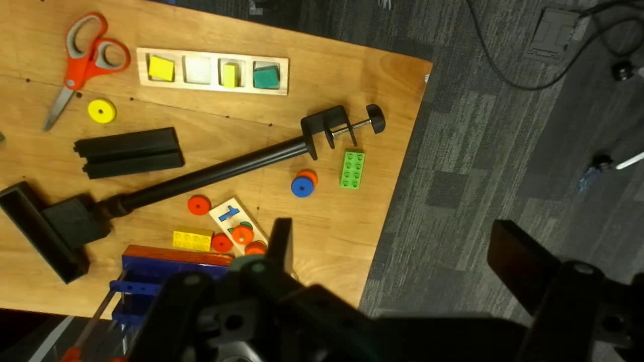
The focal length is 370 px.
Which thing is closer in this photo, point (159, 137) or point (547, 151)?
point (159, 137)

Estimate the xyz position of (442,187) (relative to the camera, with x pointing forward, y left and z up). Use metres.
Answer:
(1.605, -0.518, -0.017)

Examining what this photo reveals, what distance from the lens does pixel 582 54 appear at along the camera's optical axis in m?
1.379

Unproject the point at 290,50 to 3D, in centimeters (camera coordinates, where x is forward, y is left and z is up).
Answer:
(54.2, 4.9, 19.5)

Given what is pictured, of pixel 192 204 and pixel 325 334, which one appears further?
pixel 192 204

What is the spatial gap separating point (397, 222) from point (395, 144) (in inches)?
43.83

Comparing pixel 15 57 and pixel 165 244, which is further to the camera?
pixel 165 244

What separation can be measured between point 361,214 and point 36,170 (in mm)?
550

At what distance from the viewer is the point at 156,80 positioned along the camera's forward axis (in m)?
0.554

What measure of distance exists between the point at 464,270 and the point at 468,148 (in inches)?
25.52

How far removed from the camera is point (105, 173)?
60.6 centimetres

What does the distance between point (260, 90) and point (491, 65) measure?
3.764 feet

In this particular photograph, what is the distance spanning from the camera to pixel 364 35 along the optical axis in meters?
1.320

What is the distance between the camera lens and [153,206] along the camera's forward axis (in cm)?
64.2

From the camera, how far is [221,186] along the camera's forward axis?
0.633 metres

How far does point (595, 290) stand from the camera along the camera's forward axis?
102mm

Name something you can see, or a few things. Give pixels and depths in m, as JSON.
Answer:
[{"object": "green brick", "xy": [352, 169], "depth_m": 0.605}, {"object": "shape tray", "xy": [175, 85], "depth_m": 0.556}, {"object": "yellow brick", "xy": [192, 239], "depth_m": 0.650}, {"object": "black clamp bar", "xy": [216, 173], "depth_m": 0.589}, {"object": "blue disc", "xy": [302, 187], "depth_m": 0.617}]

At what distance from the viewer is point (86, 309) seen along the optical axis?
2.398ft
